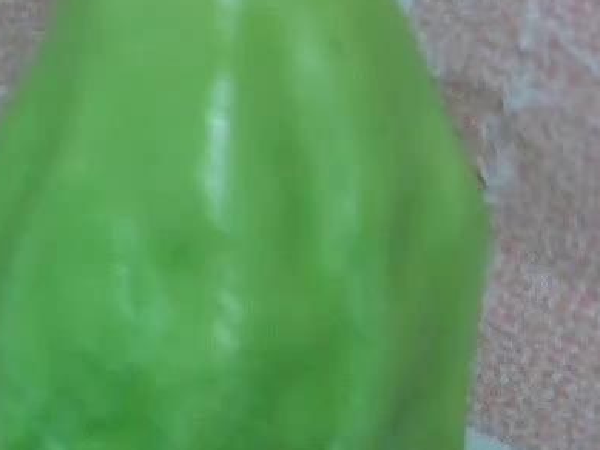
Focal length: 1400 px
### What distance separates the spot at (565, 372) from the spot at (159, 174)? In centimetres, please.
5.7 cm

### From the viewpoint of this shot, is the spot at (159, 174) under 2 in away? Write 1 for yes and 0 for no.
0

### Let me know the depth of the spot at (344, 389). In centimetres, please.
10.1 cm

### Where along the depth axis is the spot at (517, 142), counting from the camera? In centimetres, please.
13.5 cm

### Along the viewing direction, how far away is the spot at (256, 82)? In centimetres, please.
9.8 cm

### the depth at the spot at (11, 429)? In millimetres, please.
95 mm

